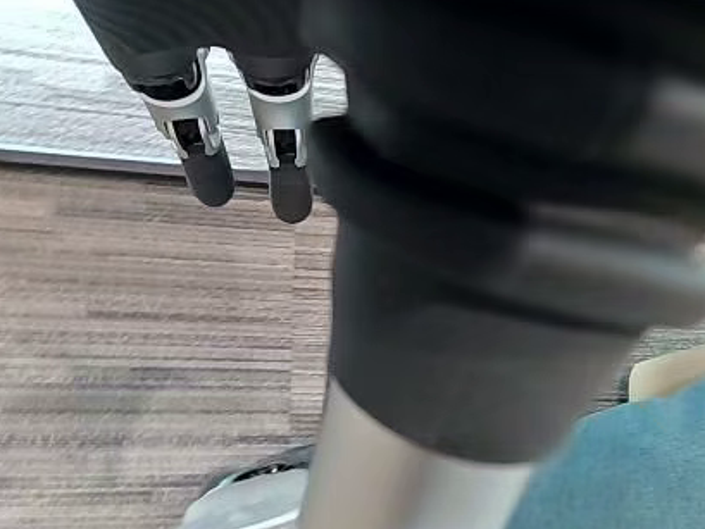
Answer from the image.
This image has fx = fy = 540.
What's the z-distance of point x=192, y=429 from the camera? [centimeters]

49.8

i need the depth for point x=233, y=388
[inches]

20.3

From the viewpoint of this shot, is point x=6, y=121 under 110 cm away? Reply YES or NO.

YES

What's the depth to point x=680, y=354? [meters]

0.587

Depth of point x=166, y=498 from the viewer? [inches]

18.8

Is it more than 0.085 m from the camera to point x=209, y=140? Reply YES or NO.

YES

